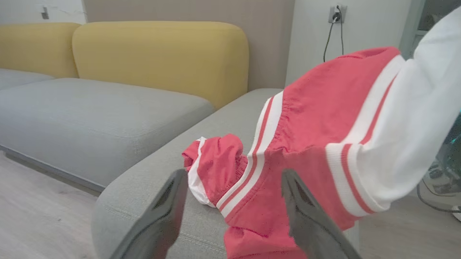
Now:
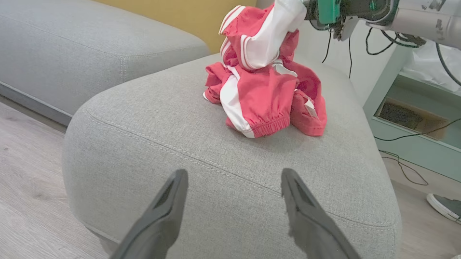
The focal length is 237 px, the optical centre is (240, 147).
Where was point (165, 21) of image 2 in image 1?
[174, 87]
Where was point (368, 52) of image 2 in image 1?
hidden
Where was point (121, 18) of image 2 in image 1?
[135, 97]
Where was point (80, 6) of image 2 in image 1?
[104, 92]
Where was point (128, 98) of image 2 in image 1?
[130, 185]
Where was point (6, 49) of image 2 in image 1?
[53, 142]
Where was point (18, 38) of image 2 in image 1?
[59, 133]
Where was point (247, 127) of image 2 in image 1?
[206, 203]
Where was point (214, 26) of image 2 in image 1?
[213, 84]
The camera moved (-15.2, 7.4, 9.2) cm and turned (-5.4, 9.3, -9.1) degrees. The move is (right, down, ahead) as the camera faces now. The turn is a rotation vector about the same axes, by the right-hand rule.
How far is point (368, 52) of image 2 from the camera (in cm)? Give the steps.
Same point in image 1: hidden, so can't triangulate
Estimated depth ≈ 134.1 cm
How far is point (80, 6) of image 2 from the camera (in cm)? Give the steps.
Same point in image 1: (104, 92)
Lens distortion: too large to triangulate
Estimated depth ≈ 90.1 cm
